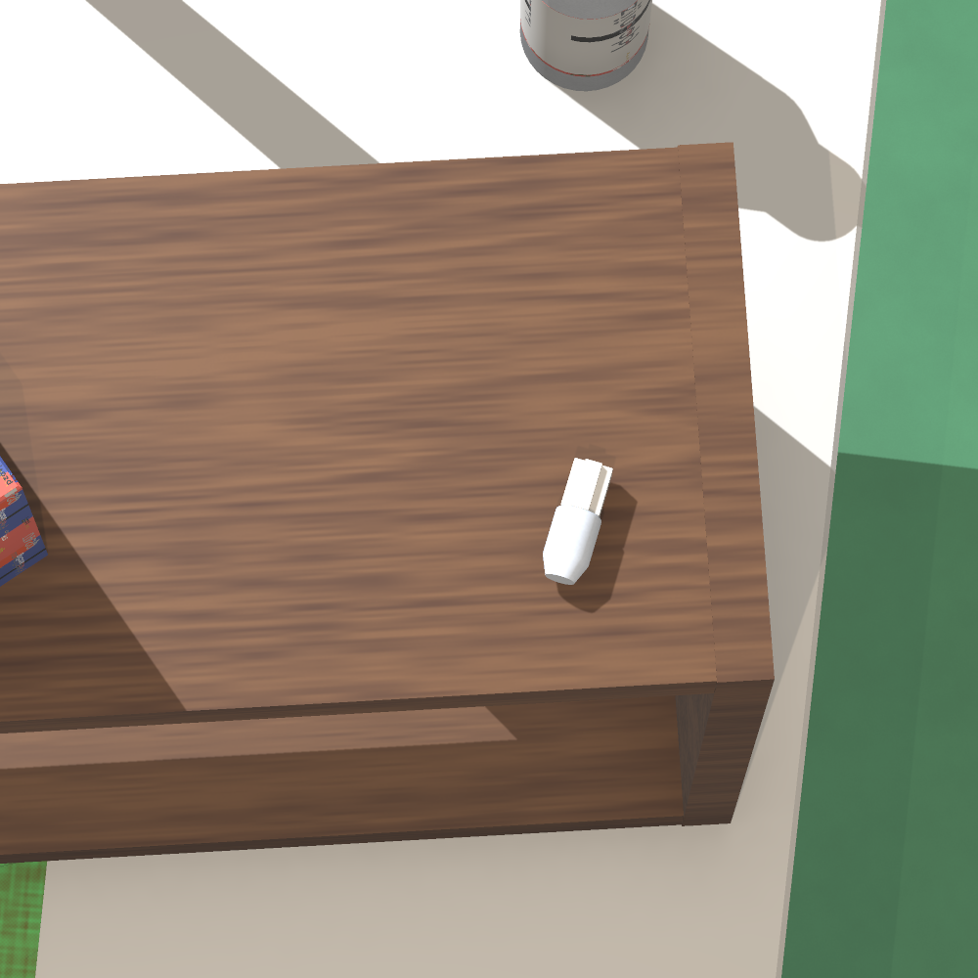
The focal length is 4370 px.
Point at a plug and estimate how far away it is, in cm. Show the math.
Position in the image: (576, 522)
Edges: (558, 582), (594, 462)
Size in the image = sqrt((594 - 558)^2 + (582 - 462)^2) = 125 px
Real size ≈ 3.7 cm
Distance from the camera = focal length * real size / size in the image = 4370 * 3.7 / 125 = 129.4 cm
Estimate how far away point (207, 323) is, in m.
1.295
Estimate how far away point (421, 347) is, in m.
1.293
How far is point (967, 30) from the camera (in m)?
2.420
